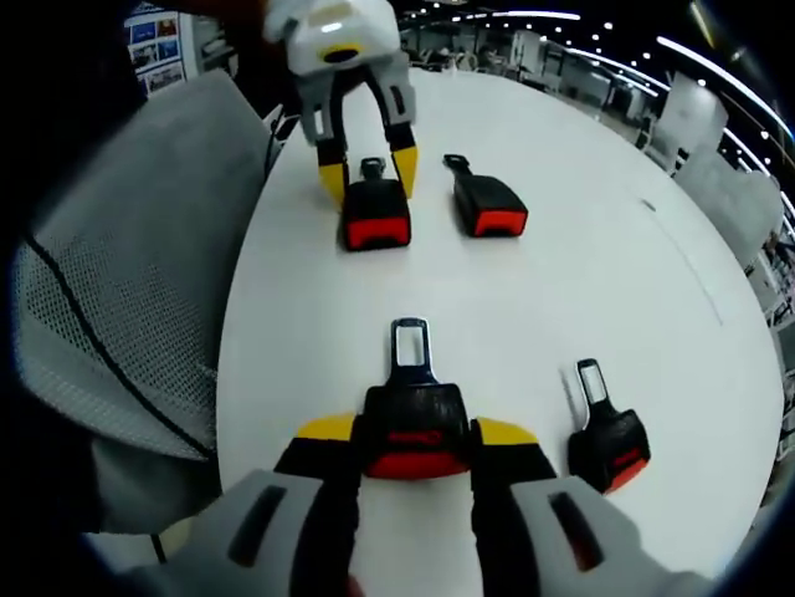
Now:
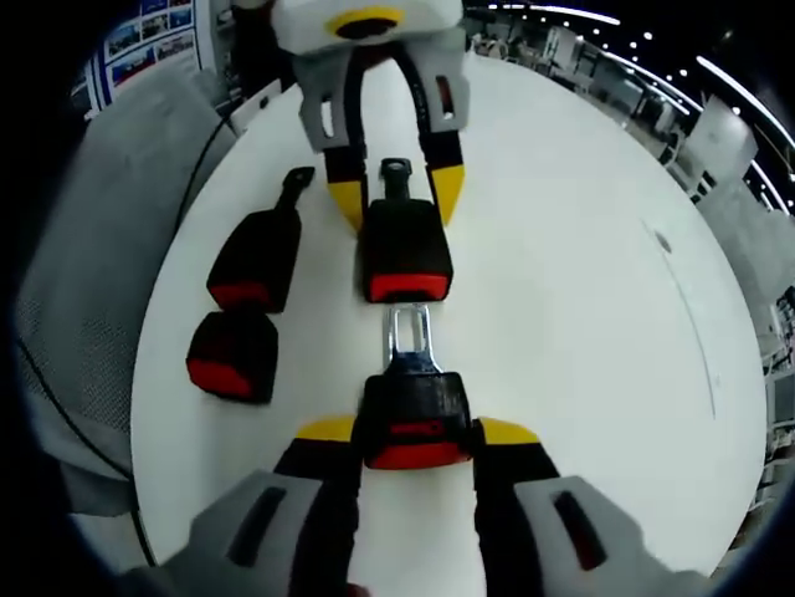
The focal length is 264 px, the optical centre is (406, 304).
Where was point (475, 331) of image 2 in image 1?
[546, 256]
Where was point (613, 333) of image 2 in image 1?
[629, 261]
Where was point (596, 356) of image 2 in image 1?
[624, 273]
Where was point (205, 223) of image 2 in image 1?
[287, 202]
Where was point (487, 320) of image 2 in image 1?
[551, 250]
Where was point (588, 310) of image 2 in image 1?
[608, 246]
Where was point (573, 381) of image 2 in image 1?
[615, 287]
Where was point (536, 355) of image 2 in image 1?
[587, 270]
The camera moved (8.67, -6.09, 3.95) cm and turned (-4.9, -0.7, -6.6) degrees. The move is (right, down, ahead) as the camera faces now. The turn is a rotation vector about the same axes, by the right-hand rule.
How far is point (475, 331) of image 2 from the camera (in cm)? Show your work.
In image 1: (546, 256)
Lens distortion: too large to triangulate
Estimated depth ≈ 15.9 cm
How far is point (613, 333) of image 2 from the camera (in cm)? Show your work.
In image 1: (629, 261)
Lens distortion: too large to triangulate
Estimated depth ≈ 16.5 cm
